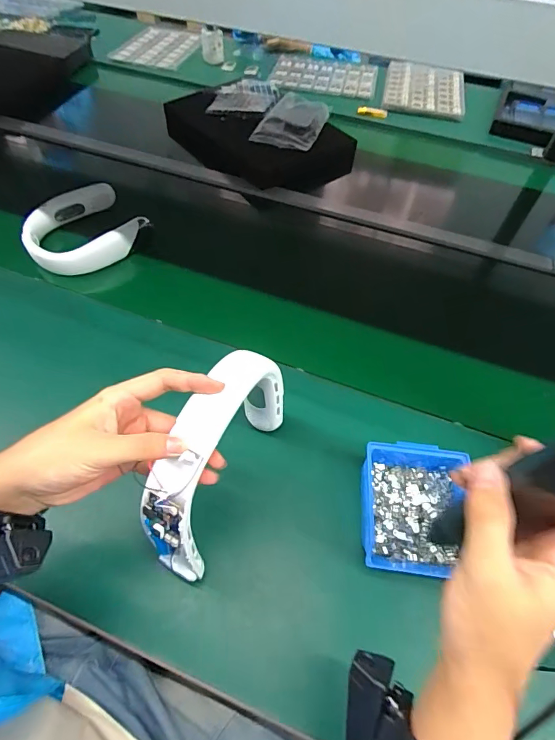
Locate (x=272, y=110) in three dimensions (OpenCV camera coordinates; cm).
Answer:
(-1.2, -65.0, 100.2)

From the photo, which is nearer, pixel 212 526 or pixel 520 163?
pixel 212 526

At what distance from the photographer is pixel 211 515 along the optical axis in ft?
1.633

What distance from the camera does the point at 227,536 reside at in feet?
1.595

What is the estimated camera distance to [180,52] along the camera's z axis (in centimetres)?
131.0

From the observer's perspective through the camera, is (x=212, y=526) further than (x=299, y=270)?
No

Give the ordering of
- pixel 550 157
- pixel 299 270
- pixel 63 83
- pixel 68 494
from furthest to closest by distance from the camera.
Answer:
pixel 299 270 → pixel 63 83 → pixel 550 157 → pixel 68 494

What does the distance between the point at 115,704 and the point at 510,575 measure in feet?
1.603

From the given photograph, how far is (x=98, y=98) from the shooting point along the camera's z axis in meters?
1.170

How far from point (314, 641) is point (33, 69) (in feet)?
5.339

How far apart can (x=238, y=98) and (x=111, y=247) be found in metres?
0.628

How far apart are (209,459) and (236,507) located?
0.616 feet

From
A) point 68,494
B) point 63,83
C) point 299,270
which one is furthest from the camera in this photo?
point 299,270

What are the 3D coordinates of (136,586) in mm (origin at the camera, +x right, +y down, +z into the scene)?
(-158, 242, 448)

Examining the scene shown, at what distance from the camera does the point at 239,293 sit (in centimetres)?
72.6

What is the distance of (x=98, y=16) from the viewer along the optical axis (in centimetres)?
136.9

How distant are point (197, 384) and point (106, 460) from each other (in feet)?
0.304

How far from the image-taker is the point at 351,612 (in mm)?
424

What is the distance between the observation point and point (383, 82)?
126.4 cm

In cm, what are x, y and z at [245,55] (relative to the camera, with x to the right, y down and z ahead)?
(-11.2, -108.3, 138.2)

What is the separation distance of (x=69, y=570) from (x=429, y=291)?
4.917ft

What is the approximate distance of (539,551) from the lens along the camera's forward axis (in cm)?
24.3
